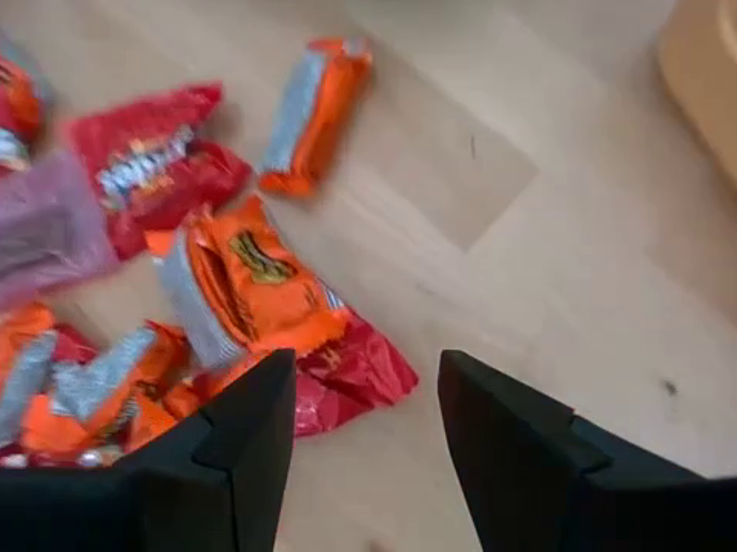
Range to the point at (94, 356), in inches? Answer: It's 8.4 inches away.
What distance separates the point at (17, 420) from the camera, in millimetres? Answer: Approximately 199 millimetres.
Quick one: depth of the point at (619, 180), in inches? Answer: It's about 8.3 inches away.
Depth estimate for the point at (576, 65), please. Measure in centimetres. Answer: Approximately 21.9 centimetres.
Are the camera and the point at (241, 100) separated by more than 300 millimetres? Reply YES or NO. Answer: NO
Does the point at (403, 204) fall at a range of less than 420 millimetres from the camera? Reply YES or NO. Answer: YES
